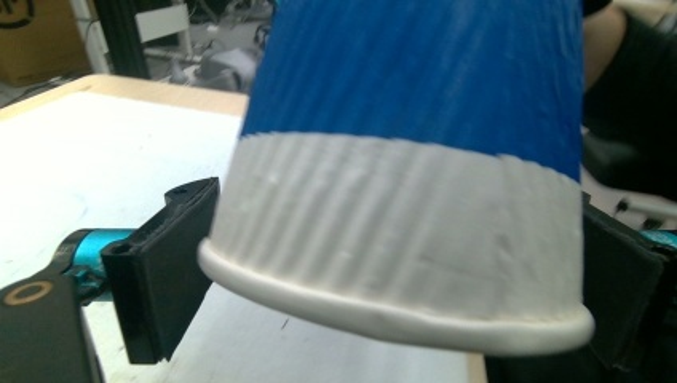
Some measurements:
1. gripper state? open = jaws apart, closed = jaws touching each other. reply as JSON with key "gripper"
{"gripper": "open"}
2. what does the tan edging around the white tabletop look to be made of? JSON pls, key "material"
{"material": "wood"}
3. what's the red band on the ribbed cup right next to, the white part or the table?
The band on the cup is blue, not red, and it's next to the white part.
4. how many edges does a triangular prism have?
9 edges
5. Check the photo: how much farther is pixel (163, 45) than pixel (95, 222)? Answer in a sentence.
Pixel (163, 45) is farther by 230.5 centimeters.
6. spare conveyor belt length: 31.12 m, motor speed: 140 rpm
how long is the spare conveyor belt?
31.12 m
